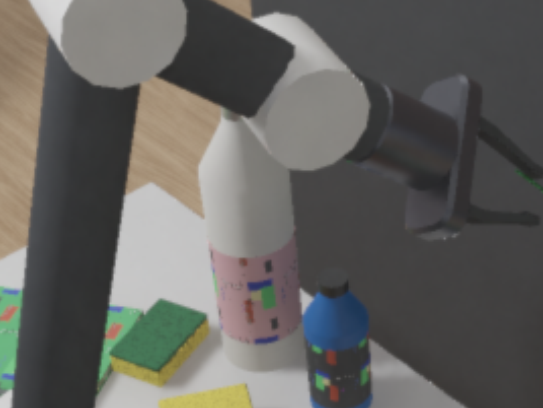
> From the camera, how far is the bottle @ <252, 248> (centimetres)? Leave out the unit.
139
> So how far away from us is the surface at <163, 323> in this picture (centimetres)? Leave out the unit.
152
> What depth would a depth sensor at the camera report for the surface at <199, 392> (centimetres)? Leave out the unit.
142
